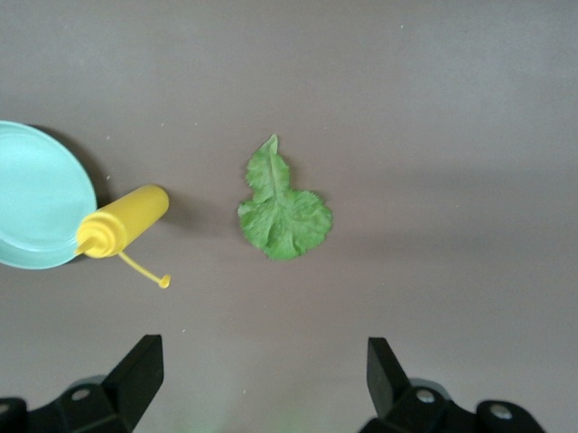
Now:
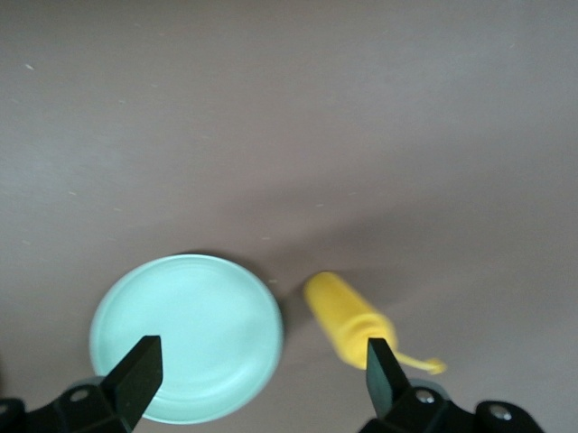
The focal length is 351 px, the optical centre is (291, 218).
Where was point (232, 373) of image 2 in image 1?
[58, 241]
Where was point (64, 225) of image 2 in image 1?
out of view
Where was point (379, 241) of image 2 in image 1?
[215, 175]
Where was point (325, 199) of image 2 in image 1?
[170, 119]
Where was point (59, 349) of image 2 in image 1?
out of view
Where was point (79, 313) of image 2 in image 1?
out of view
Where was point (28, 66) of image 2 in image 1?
out of view
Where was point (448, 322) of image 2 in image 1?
[268, 273]
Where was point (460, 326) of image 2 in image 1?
[279, 280]
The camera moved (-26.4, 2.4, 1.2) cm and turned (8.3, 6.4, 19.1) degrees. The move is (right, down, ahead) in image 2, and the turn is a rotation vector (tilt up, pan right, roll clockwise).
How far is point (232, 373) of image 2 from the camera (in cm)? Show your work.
In image 1: (58, 241)
Lens distortion: small
Without the rotation = (58, 241) rotated by (-8.3, -6.4, -19.1) degrees = (19, 389)
Shift in x = 19 - 232 = -213 px
Pixels from centre = 19 - 291 = -272 px
Depth = (focal length * move right - pixels from centre * move ahead) / shift = (351 * (-26.4) - (-272) * 1.2) / (-213) = (-9266.4 - (-326.4)) / (-213) = -8940 / (-213) = 42.0 cm
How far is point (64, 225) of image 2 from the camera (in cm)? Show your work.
In image 1: out of view, so can't triangulate
Depth ≈ 36.7 cm
